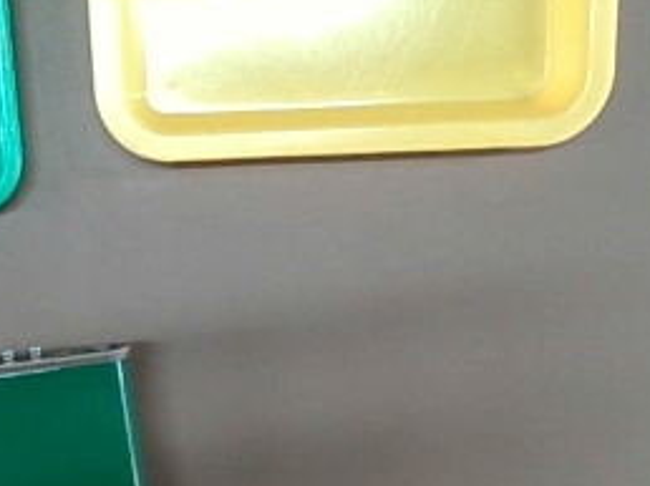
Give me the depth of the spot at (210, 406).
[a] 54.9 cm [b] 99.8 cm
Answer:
[a]
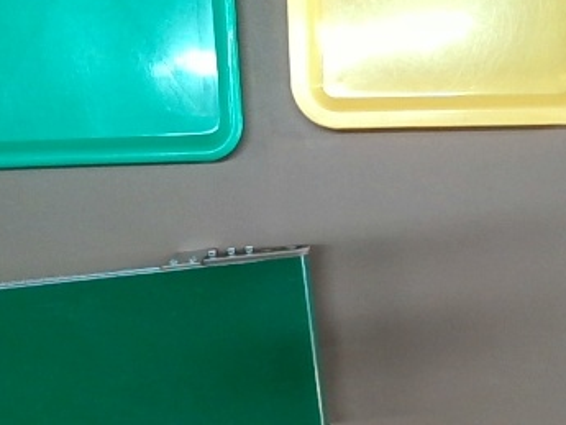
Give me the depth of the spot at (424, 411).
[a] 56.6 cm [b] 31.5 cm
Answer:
[a]
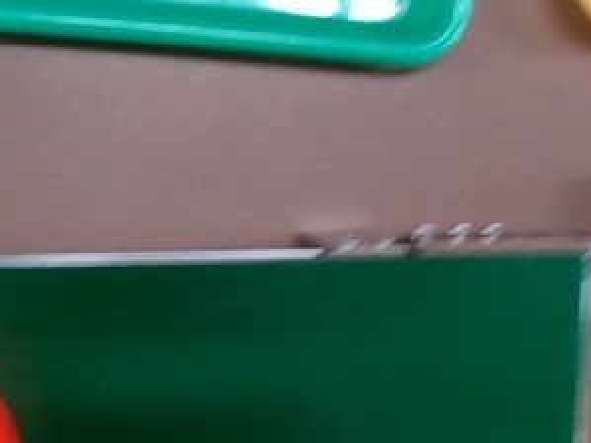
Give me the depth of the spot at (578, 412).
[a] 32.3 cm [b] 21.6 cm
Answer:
[a]
